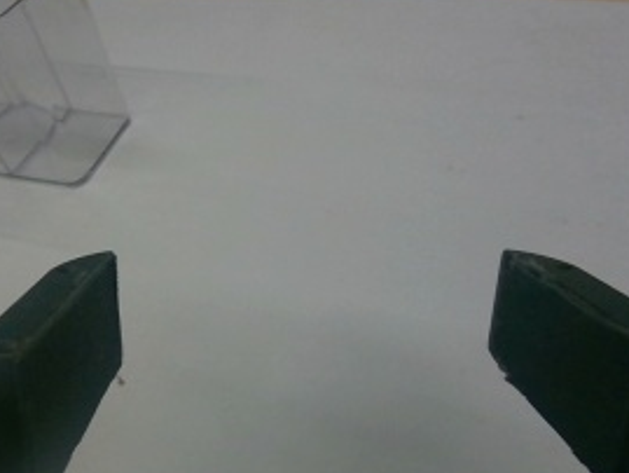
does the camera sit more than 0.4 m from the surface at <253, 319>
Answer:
No
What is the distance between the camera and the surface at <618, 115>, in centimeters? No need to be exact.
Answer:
26 cm
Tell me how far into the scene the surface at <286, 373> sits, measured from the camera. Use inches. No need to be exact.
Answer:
7 in
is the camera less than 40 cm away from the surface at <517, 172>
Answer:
Yes
